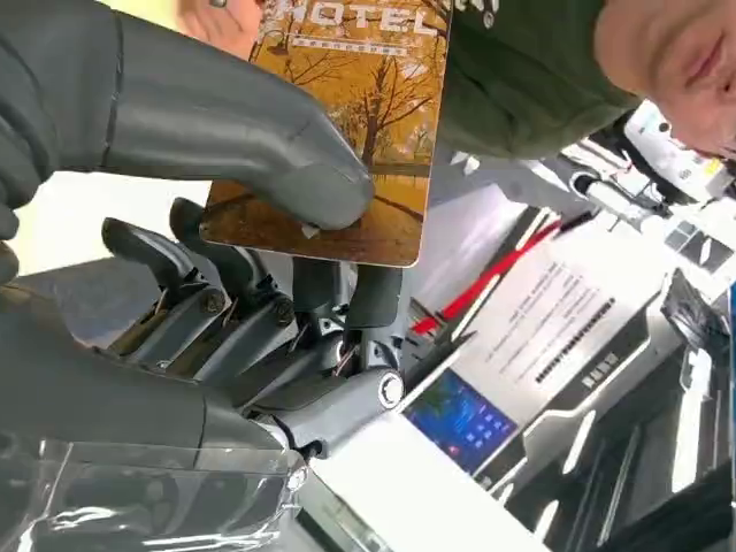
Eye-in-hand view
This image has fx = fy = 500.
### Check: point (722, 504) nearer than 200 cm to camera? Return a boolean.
false

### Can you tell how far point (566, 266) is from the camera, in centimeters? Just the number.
722.7

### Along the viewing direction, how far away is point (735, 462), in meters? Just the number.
2.987

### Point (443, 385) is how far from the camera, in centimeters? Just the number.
785.7

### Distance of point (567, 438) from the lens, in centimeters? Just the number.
732.6

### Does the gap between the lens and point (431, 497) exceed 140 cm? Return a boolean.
true

